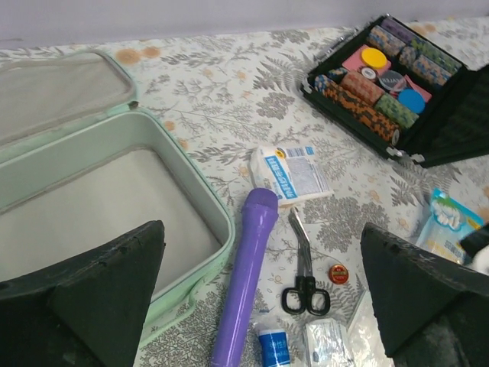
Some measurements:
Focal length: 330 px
Estimate the camera's range to the white gauze packet @ (x=283, y=167). Give it in cm.
Answer:
It's roughly 47.8 centimeters from the lens.
Give me the width of the white gauze packet @ (x=283, y=167), please. Give it in cm.
Answer:
Close to 10.2 centimeters.
